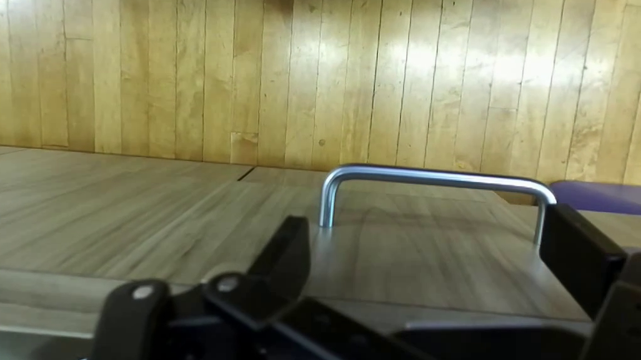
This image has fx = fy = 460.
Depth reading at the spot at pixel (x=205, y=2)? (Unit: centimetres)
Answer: 90.3
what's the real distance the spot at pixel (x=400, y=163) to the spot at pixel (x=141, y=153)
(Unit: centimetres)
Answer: 54.1
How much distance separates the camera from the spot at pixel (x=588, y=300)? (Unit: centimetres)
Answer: 12.9
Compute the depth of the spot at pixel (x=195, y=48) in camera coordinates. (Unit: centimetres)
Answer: 92.1
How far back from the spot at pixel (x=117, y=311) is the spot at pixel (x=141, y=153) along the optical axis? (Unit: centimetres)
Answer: 87.0
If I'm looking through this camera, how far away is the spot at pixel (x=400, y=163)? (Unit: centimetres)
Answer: 93.4
